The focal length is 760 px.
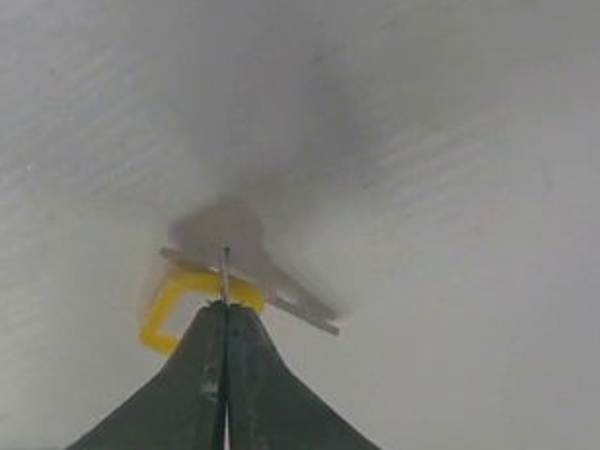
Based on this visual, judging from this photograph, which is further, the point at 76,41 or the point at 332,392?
the point at 332,392

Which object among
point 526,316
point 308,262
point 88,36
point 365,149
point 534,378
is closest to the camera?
point 88,36

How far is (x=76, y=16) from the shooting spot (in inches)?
5.00

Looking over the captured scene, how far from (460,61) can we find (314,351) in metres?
0.090

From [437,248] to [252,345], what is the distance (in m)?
0.076

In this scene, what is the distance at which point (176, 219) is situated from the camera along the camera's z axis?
163 mm

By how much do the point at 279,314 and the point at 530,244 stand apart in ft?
0.203

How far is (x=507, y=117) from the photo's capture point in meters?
0.154

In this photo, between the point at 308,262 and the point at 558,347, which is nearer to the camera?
the point at 308,262

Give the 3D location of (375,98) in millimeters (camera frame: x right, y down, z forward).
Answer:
(14, -24, 147)

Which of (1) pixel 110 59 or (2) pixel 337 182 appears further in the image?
(2) pixel 337 182

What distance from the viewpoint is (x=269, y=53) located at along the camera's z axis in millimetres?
137

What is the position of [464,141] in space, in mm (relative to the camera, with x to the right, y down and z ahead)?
(33, -17, 157)

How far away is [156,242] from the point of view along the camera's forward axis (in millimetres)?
167

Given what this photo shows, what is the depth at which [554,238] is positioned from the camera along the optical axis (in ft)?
0.595

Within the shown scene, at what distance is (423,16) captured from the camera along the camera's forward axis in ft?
0.445

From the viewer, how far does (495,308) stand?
0.648ft

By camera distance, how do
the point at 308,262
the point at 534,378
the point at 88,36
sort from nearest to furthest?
1. the point at 88,36
2. the point at 308,262
3. the point at 534,378

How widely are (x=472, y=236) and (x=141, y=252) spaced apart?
0.075m

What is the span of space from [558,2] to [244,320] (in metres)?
0.078

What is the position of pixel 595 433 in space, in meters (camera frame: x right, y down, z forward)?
(0.093, 0.066, 0.249)

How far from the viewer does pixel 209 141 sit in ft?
0.489

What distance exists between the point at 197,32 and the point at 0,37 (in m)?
0.034
